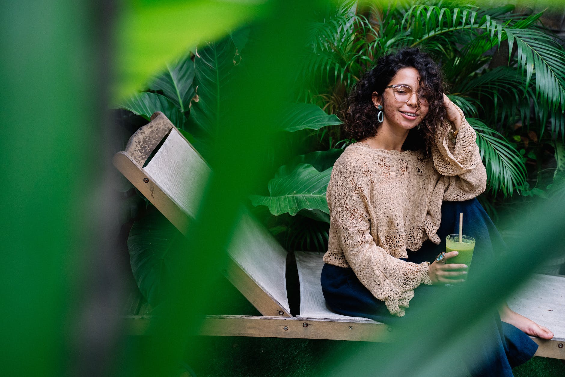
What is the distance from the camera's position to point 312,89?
2465 millimetres

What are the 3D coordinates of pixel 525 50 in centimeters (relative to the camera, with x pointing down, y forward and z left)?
(-73, 249, -129)

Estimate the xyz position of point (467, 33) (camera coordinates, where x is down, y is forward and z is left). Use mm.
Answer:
(-973, 2955, -1166)

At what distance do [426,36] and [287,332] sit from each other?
195 centimetres

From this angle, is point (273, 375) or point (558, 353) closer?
point (558, 353)

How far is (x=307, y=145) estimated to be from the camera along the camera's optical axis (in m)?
2.84

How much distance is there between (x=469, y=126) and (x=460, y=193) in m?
0.25

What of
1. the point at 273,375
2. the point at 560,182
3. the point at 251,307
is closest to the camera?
the point at 560,182

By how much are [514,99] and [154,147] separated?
7.17ft

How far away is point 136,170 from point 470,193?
120 centimetres

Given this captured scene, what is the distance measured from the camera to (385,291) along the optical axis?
158 cm

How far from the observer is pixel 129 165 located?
1431mm

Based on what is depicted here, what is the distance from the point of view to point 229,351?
2.01m

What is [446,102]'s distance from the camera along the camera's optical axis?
1.70 m

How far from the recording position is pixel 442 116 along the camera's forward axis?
1695 millimetres

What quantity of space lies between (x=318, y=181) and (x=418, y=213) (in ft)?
1.66

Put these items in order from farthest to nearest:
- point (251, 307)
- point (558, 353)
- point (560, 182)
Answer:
point (251, 307) → point (558, 353) → point (560, 182)

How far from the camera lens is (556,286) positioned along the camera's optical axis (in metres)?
1.90

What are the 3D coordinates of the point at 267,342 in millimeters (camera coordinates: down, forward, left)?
(691, 2107, 65)

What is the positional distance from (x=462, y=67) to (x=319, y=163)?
113 centimetres

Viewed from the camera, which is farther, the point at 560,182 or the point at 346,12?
the point at 346,12

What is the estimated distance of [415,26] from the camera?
2.73 metres

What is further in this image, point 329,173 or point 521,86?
point 521,86
